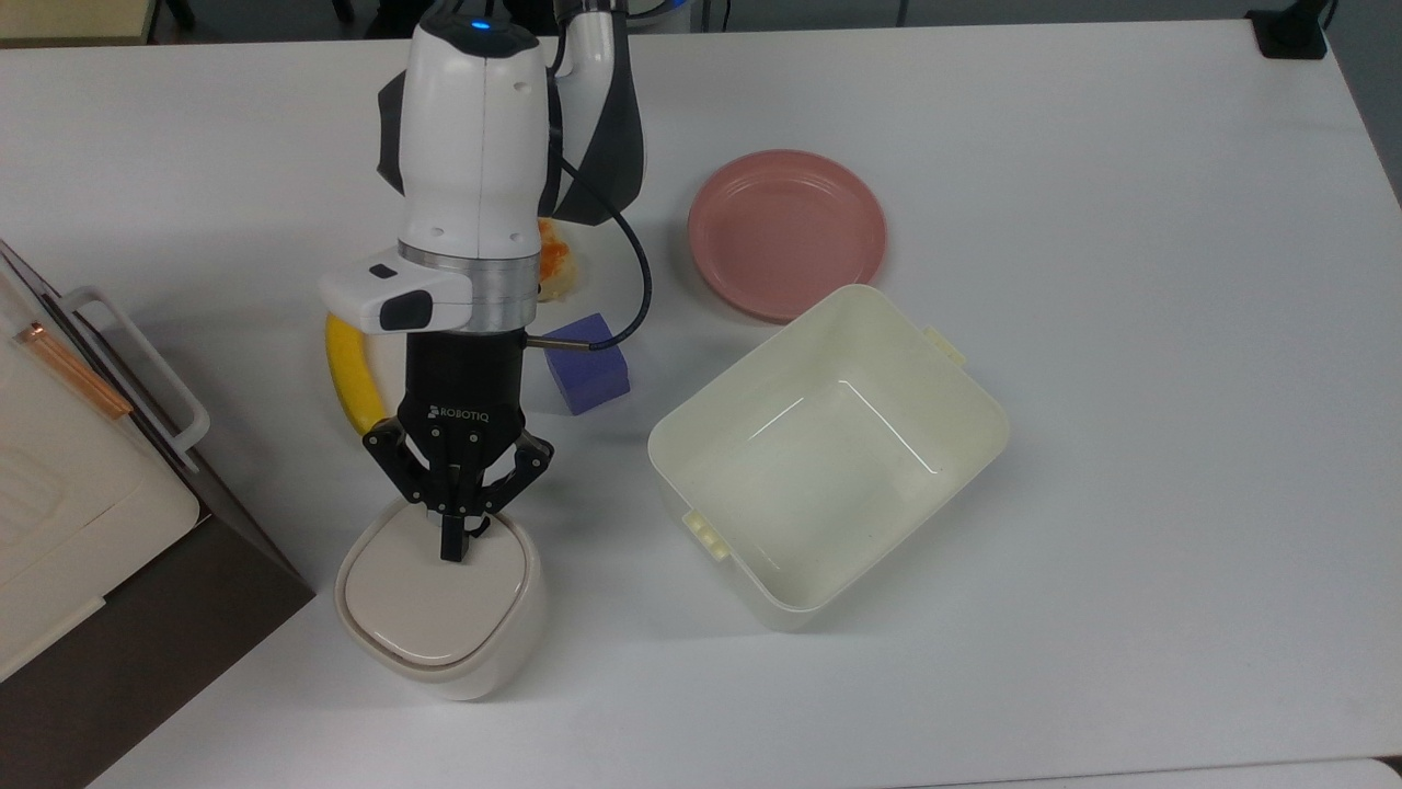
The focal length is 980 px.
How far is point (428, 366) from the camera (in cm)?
62.1
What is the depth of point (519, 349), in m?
0.651
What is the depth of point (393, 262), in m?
0.598
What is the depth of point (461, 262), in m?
0.585
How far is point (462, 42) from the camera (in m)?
0.553
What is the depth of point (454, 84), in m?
0.552
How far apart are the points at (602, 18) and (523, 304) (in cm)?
21.4
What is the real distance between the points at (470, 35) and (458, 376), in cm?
20.4
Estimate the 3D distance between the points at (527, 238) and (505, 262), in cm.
2.2
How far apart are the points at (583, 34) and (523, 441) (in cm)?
28.4
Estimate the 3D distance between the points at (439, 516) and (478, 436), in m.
0.077
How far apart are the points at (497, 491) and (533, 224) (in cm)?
18.8
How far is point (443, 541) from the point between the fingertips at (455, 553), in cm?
2.0
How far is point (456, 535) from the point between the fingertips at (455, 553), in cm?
2.5
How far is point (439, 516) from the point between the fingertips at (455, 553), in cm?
3.5
